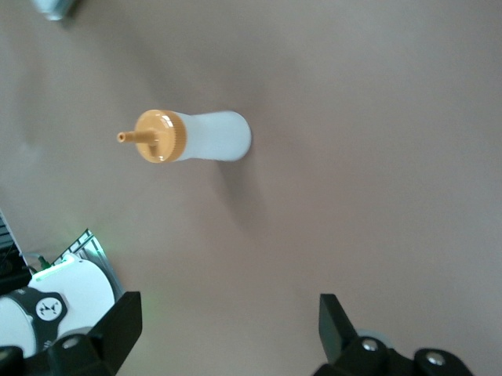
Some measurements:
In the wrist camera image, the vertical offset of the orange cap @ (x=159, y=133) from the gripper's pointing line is 9.8 centimeters up.
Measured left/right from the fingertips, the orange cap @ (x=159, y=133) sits 7.8 centimeters to the left.
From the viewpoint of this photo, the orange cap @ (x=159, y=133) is 29.4 centimeters away.
